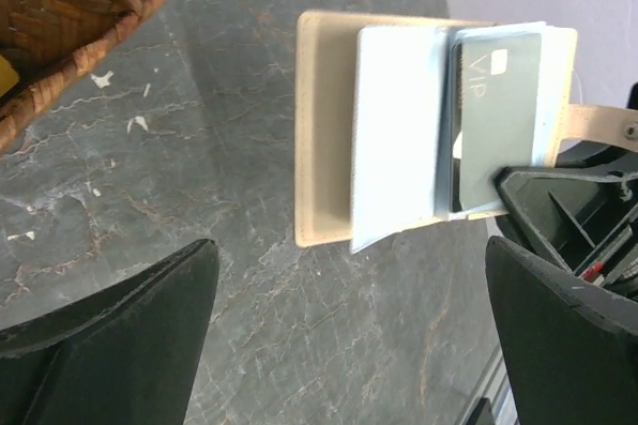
Would the centre of the photo get closer to the grey VIP credit card at (498, 73) if the grey VIP credit card at (498, 73) were nudged slightly rightward?

No

If this photo were rotated a quarter turn anticlockwise, which part would the beige card holder at (608, 125) end up in, bottom or top?

Top

